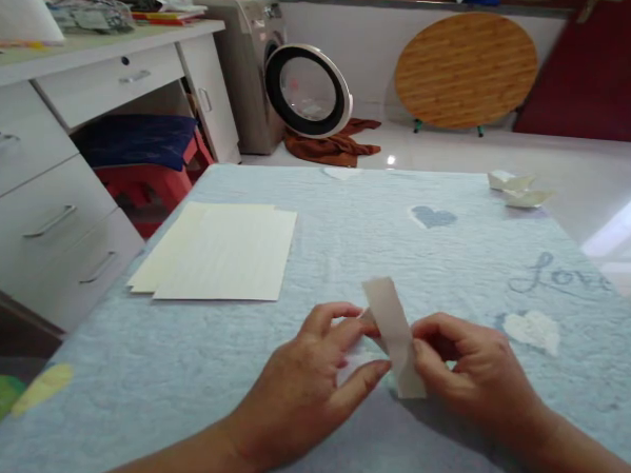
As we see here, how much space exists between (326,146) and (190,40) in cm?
86.3

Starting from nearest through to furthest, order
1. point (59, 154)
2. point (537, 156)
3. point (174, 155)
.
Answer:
1. point (59, 154)
2. point (174, 155)
3. point (537, 156)

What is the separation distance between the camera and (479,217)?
499 mm

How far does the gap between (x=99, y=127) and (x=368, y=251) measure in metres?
0.949

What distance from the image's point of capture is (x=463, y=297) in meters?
0.390

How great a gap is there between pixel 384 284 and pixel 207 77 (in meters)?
1.176

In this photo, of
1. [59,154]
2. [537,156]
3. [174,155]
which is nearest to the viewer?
[59,154]

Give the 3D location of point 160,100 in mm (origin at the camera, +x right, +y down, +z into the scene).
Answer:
(-474, -558, 991)

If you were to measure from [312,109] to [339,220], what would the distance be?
46.67 inches

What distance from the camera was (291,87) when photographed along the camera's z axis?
180.8 centimetres

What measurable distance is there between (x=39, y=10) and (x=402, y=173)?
781 mm

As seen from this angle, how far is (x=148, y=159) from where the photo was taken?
2.691ft

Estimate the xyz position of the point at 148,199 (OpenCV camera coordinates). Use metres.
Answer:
(-0.661, -0.206, 1.396)

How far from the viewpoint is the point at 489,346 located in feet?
0.825

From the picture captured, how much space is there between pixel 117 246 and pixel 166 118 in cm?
50.0

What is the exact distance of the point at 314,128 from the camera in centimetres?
133.7

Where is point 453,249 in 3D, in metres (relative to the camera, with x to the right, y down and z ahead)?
(0.194, 0.023, 0.450)

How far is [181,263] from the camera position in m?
0.437

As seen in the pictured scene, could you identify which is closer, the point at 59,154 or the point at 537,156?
the point at 59,154

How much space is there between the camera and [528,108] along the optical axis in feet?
6.143

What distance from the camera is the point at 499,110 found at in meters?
1.836
